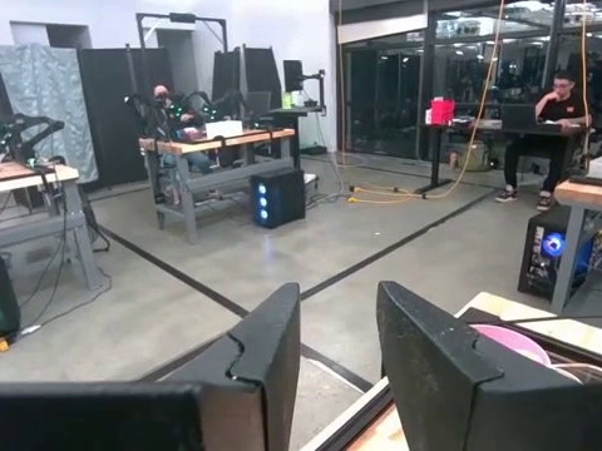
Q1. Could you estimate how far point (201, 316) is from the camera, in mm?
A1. roughly 2602 millimetres

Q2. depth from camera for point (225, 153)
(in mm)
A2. roughly 4089 millimetres

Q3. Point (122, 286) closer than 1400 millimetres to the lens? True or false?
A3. false

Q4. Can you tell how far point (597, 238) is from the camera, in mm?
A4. roughly 2210 millimetres

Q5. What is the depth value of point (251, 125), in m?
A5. roughly 4.154 metres

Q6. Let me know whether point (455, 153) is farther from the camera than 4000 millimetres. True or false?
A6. true

